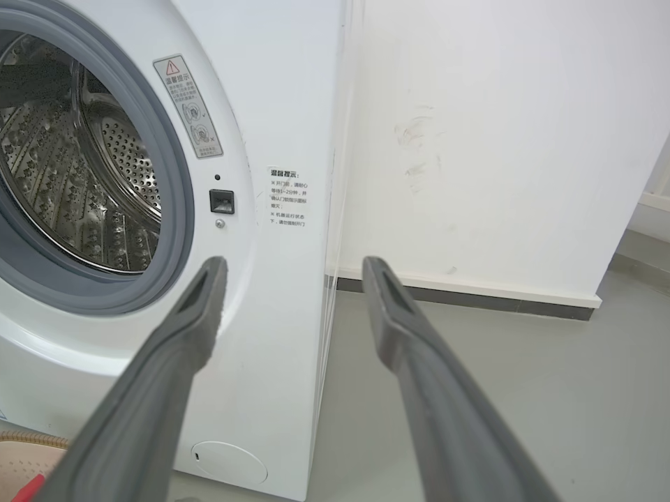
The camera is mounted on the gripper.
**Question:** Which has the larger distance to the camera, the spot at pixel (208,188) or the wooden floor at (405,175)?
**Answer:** Wooden floor not found.

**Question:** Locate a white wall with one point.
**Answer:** (507,139)

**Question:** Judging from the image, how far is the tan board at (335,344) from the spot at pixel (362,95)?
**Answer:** Not visible.

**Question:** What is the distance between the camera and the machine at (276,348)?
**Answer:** About 14.2 inches.

